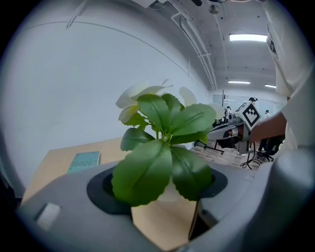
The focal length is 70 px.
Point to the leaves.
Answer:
(157, 148)

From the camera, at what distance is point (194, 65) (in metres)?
2.084

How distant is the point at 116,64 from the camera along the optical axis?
0.627 metres

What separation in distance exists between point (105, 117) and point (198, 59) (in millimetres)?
3979

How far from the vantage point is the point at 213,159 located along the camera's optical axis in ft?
4.894

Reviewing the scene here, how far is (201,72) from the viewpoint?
108.67 inches

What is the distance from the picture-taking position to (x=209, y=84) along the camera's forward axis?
385.9 centimetres

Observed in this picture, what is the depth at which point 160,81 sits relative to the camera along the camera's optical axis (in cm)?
114.0

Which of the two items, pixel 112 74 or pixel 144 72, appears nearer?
pixel 112 74

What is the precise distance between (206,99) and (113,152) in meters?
4.726

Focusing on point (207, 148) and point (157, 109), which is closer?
point (157, 109)

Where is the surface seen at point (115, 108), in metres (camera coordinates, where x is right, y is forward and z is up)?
(-0.460, 0.729, 0.169)

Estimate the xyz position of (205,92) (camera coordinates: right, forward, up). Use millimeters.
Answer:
(2501, 3402, 1702)

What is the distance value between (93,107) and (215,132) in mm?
903

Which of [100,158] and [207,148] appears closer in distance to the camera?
[100,158]

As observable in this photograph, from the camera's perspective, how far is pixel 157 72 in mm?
1051

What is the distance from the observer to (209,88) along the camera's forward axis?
4142 mm

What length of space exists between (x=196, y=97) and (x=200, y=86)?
733mm
